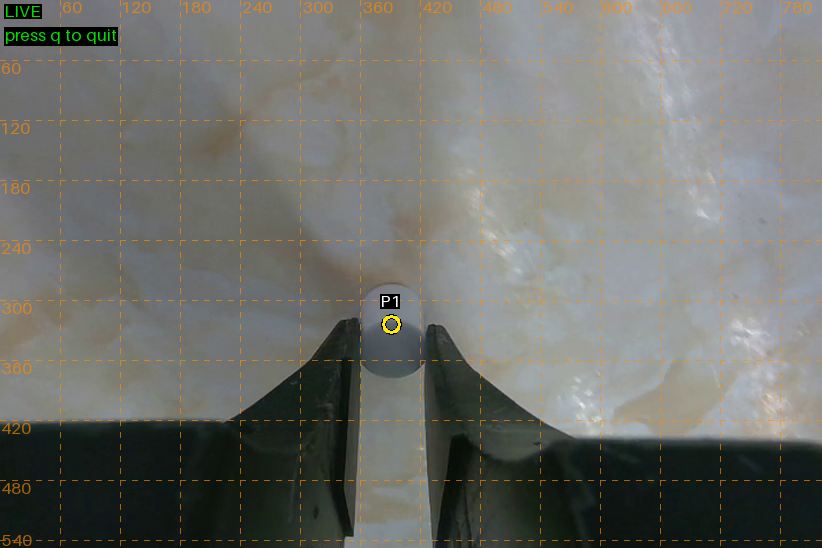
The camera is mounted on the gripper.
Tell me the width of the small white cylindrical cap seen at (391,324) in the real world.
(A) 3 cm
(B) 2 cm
B
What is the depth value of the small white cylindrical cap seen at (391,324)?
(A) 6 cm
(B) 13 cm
B
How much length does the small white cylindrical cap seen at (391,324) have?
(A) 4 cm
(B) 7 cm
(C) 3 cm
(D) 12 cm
C
